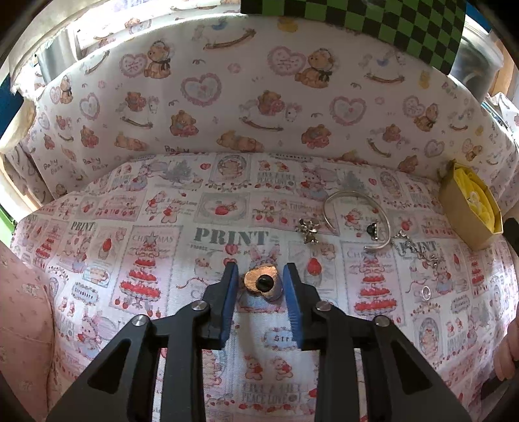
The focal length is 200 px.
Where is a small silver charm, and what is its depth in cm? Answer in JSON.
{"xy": [308, 227], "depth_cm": 15.0}
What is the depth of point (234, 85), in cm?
13.8
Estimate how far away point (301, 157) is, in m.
0.197
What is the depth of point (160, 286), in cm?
12.0
